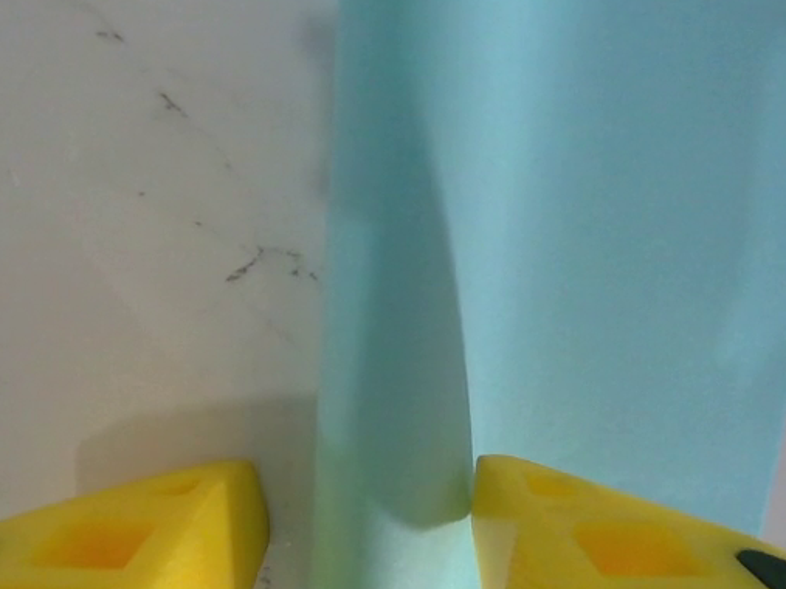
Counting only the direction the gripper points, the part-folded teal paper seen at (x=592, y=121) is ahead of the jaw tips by 2.2 centimeters.
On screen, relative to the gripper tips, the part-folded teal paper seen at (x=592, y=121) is higher.
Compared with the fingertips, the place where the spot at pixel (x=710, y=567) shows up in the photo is lower.
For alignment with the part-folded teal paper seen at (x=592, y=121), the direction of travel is right.
